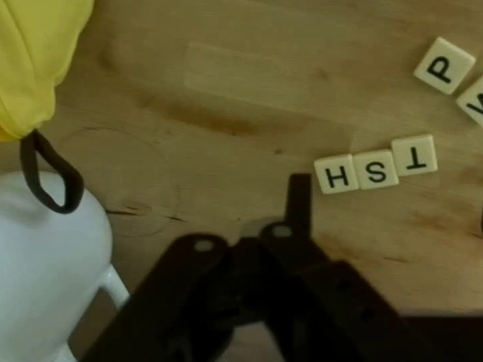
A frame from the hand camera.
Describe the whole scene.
A wooden surface seen from above holds several cream letter tiles on the right. A yellow item with a dark loop and a smooth white object are on the left. A dark gripper reaches in from the bottom.

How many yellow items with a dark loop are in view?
One

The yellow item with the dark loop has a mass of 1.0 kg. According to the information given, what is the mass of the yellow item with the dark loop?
1.0 kg

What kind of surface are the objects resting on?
A wooden surface

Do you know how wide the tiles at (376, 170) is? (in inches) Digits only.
0.7

